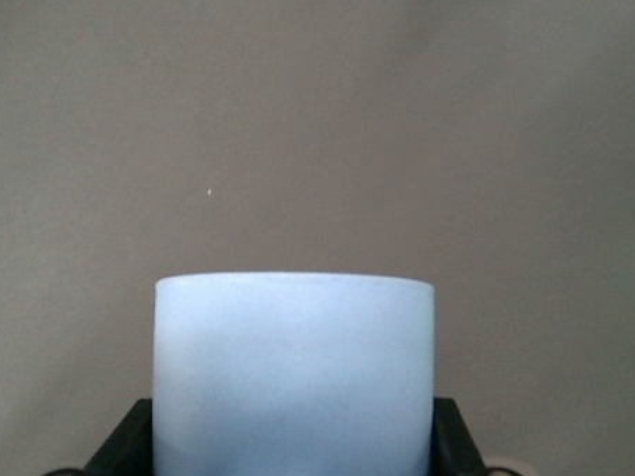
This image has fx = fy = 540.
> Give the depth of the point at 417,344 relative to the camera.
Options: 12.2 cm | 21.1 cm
12.2 cm
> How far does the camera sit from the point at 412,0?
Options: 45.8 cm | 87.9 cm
45.8 cm
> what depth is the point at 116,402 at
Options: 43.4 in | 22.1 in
22.1 in
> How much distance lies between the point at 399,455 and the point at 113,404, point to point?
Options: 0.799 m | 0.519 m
0.519 m
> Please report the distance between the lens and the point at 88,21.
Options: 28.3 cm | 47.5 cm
47.5 cm
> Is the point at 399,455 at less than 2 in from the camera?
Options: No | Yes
No
